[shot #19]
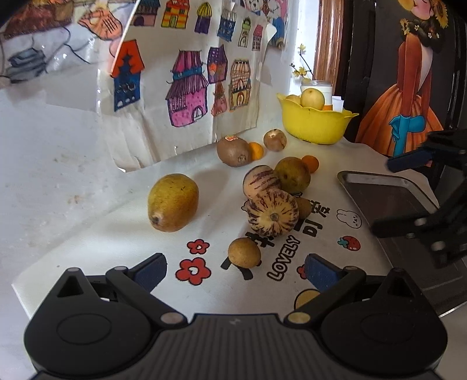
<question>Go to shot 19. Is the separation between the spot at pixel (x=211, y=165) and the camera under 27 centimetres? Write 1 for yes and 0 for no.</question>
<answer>0</answer>
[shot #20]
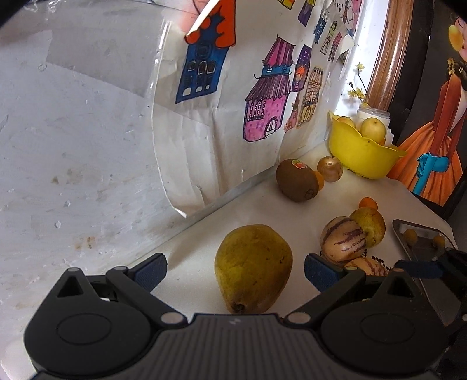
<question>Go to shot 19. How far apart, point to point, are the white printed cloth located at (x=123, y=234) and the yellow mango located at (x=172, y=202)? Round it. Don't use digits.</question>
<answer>seven centimetres</answer>
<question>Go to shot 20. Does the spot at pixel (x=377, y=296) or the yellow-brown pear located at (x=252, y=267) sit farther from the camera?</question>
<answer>the yellow-brown pear located at (x=252, y=267)</answer>
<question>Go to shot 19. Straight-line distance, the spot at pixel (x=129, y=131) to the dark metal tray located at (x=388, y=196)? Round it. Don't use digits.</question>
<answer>forty-two centimetres</answer>
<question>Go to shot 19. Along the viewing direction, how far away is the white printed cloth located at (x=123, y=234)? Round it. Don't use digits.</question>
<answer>twenty-one centimetres</answer>
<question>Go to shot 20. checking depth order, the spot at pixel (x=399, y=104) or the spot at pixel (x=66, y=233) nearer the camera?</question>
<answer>the spot at pixel (x=66, y=233)</answer>
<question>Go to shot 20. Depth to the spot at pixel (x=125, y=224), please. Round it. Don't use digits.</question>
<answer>fourteen centimetres</answer>
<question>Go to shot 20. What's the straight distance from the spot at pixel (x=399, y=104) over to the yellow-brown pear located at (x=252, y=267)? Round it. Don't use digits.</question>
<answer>eighty-five centimetres</answer>
